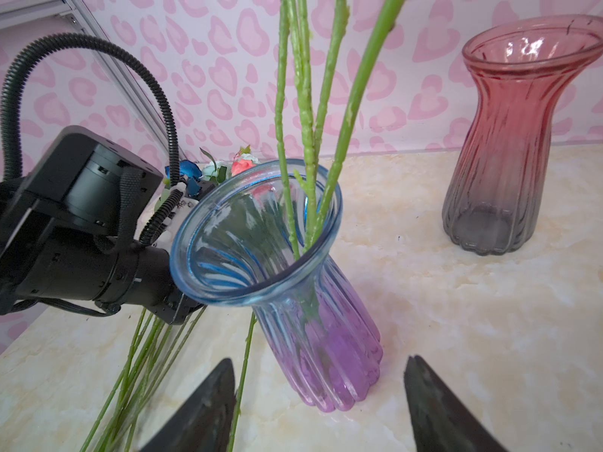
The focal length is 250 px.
If someone said the camera shows the purple vase at pixel x=234, y=266 on the gripper's left, would you disagree or agree? -> Agree.
If the camera faces along -z, as in OpenGL, which would have the larger z coordinate, the purple vase at pixel x=234, y=266 or the red vase at pixel x=498, y=174? -> The purple vase.
Suppose the image is a map with north at the bottom. Is the red vase at pixel x=498, y=174 north of the purple vase at pixel x=234, y=266? -> No.
Is the list [the red vase at pixel x=498, y=174, the purple vase at pixel x=234, y=266] already sorted by image x from largest to smallest, with x growing rightward? -> Yes.
